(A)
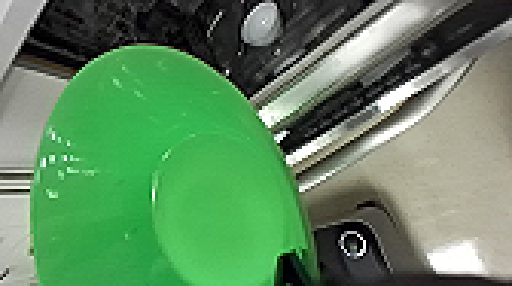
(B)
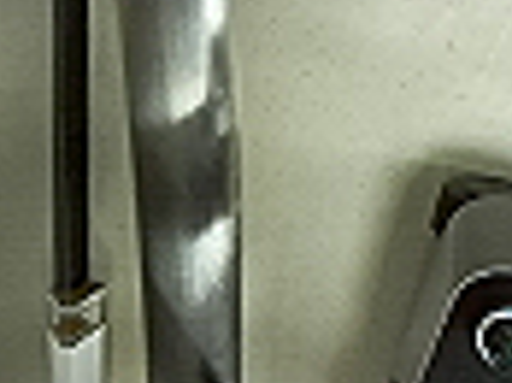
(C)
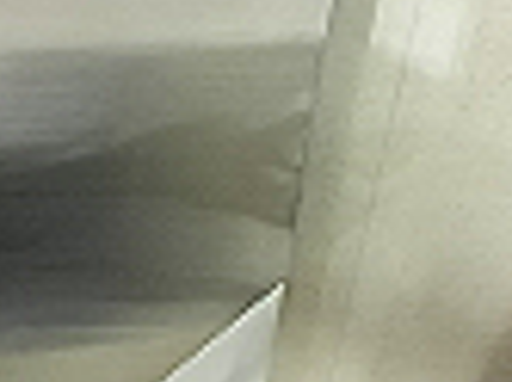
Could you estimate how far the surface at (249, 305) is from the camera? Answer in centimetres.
92.1
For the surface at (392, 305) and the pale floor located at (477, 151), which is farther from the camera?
surface at (392, 305)
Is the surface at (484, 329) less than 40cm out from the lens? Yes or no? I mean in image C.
No.
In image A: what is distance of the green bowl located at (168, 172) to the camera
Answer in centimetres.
19.7
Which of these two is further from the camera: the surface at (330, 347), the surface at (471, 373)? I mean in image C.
surface at (330, 347)
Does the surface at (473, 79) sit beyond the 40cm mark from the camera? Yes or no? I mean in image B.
Yes.
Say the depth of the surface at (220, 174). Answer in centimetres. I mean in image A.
17.5
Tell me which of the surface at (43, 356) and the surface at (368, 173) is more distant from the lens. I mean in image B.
surface at (43, 356)
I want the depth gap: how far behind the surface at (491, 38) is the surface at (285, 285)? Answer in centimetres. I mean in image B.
20.5
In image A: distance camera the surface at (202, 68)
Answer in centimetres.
13.2
